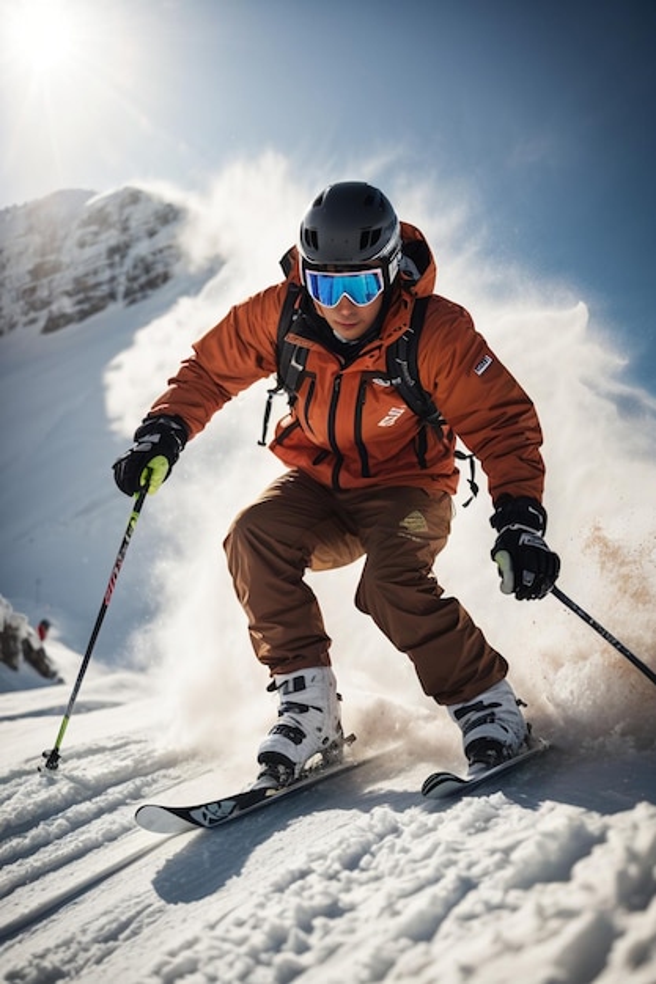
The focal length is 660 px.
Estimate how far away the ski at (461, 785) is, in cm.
193.3
